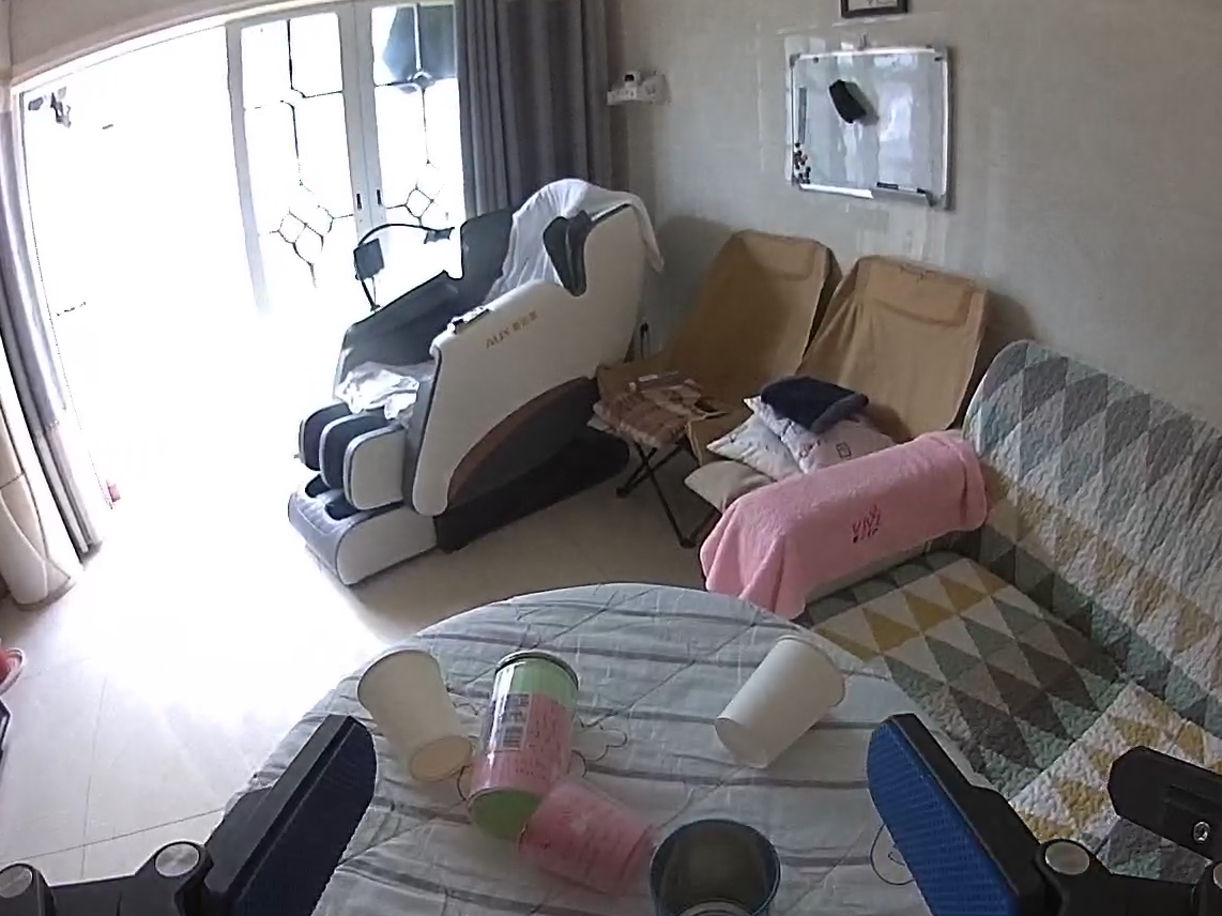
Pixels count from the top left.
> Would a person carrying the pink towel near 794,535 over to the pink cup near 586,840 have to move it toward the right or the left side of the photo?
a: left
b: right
a
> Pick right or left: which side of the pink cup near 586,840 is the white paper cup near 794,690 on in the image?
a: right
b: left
a
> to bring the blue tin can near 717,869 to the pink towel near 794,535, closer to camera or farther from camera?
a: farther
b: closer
a
